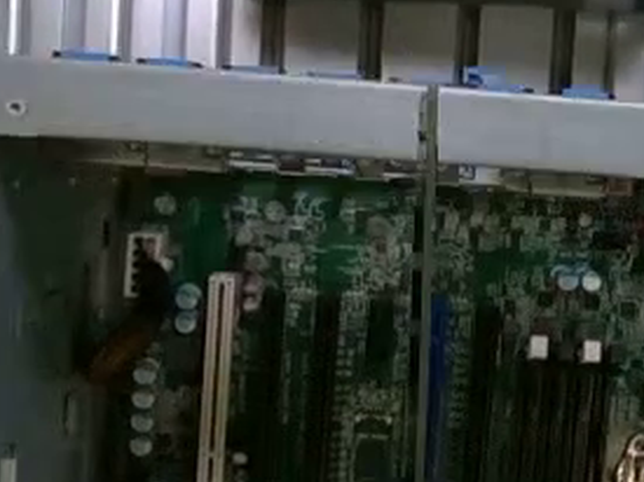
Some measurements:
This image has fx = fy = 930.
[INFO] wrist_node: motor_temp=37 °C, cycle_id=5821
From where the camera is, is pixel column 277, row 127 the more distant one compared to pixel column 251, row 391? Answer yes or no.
no
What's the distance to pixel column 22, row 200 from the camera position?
approx. 23.1 centimetres
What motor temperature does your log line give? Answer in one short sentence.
The motor temperature is 37 °C.
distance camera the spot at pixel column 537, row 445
approx. 36.5 centimetres
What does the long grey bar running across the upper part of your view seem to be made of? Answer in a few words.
Metal, probably sheet steel.
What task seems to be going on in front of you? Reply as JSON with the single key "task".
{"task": "working on the inside of an open computer case"}
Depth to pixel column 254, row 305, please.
approx. 35.2 centimetres
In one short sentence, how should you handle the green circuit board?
Avoid pressing on or scraping its small components, and guard against static.
